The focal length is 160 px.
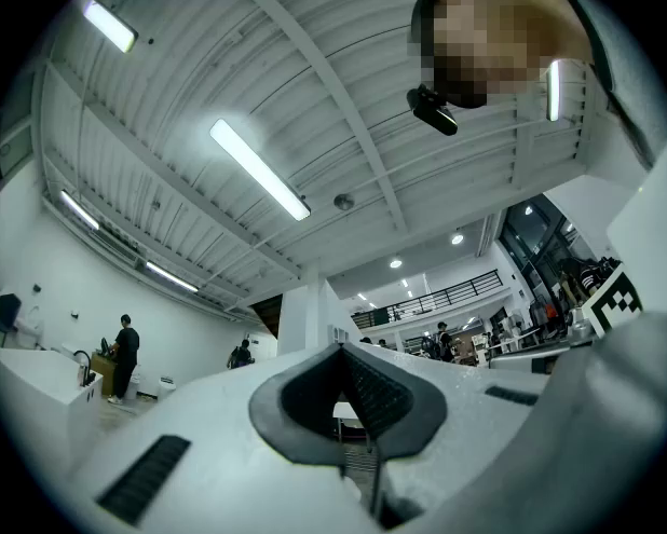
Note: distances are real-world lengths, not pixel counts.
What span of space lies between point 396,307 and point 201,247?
7.406 m

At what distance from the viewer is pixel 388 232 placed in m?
2.266

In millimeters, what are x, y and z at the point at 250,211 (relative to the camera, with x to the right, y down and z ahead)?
(-1069, -707, 1913)

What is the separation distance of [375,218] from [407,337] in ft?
21.268

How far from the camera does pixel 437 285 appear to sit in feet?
21.473

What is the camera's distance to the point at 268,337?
5407 millimetres

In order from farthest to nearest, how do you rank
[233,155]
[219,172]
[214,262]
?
[214,262]
[219,172]
[233,155]

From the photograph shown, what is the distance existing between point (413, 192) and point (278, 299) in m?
3.357

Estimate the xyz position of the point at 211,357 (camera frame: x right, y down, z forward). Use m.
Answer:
(-3.297, 2.464, 3.486)

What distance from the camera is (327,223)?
85.09 inches

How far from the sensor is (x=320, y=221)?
2118 mm

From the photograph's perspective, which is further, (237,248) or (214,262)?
(214,262)

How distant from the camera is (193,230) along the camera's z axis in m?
2.069

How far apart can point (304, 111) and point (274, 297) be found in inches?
134.93

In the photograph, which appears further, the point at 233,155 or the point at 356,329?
the point at 356,329

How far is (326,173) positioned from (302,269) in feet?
5.812

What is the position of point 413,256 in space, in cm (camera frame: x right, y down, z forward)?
(328.1, -43.1, 621.7)

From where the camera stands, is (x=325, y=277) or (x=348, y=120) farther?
(x=325, y=277)

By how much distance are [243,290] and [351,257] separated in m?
2.741

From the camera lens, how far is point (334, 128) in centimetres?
120.9

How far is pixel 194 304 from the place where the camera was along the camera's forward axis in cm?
344.7

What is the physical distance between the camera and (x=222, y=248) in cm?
244.3

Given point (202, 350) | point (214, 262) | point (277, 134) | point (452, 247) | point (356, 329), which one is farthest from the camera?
point (452, 247)
